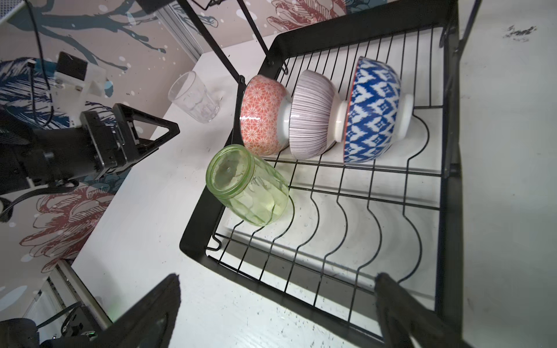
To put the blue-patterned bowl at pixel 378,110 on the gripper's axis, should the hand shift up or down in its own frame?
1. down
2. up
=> 2. up
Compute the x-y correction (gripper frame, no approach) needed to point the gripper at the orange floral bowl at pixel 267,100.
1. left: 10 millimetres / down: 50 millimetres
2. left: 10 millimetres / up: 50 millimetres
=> 2. left: 10 millimetres / up: 50 millimetres
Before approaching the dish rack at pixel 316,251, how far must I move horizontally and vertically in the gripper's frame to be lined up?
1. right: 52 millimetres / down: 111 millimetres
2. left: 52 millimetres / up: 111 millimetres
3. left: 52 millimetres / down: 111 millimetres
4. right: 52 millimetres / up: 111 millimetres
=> 1. right: 52 millimetres / down: 111 millimetres
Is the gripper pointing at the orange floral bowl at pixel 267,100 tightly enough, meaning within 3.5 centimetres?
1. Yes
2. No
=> 2. No
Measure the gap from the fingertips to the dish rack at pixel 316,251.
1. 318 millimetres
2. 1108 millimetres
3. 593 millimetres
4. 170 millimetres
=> 4. 170 millimetres
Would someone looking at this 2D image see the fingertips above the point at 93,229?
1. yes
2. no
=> 2. no
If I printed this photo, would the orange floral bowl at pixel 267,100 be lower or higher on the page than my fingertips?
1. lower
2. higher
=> 2. higher
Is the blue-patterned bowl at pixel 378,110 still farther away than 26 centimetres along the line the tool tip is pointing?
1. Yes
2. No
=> 2. No
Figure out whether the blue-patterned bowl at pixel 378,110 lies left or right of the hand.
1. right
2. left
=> 1. right
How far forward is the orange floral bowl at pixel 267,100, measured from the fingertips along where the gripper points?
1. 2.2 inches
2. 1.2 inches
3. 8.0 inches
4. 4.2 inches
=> 3. 8.0 inches
